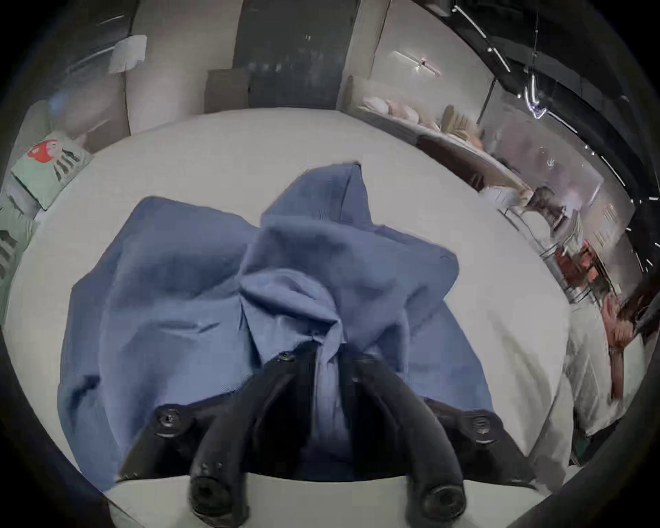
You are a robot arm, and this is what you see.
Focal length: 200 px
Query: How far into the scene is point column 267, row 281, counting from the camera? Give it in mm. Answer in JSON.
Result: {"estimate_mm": 141}
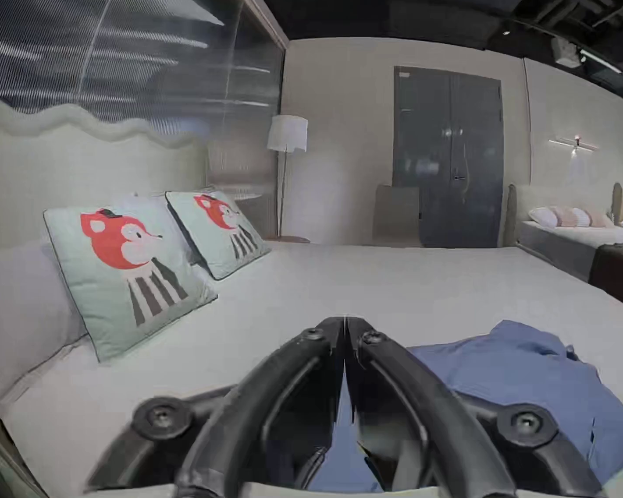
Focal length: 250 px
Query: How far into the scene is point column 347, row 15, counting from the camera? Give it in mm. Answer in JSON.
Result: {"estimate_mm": 2194}
